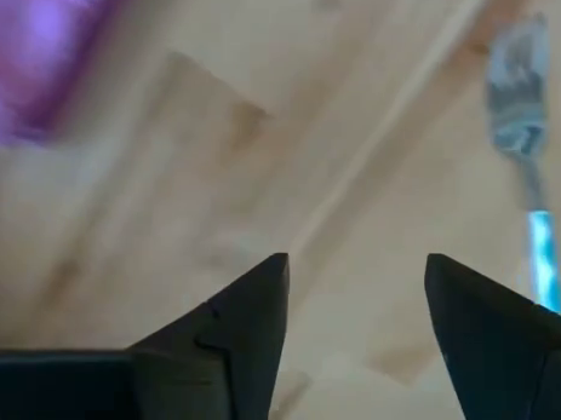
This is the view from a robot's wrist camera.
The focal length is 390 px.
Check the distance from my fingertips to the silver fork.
Close to 11.7 cm.
